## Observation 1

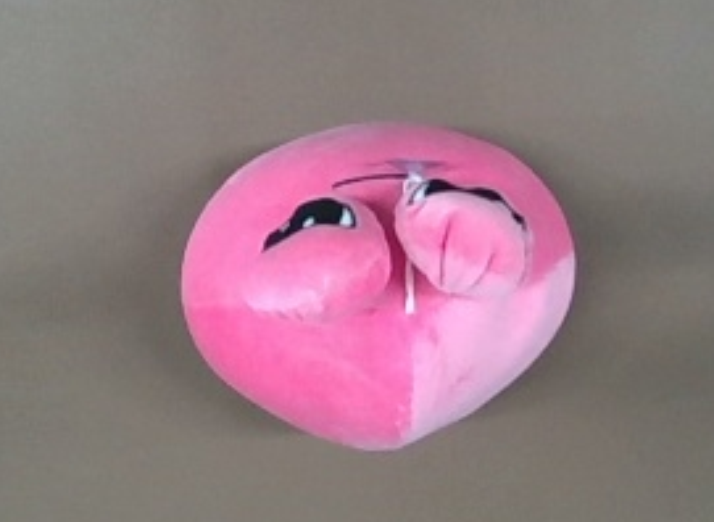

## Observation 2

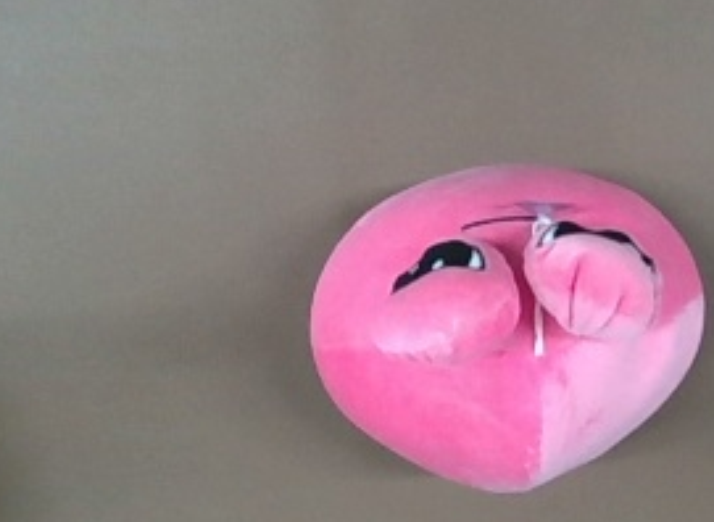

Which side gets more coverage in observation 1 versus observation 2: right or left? Right
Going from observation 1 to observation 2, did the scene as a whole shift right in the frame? Yes
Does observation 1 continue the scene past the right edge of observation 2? Yes
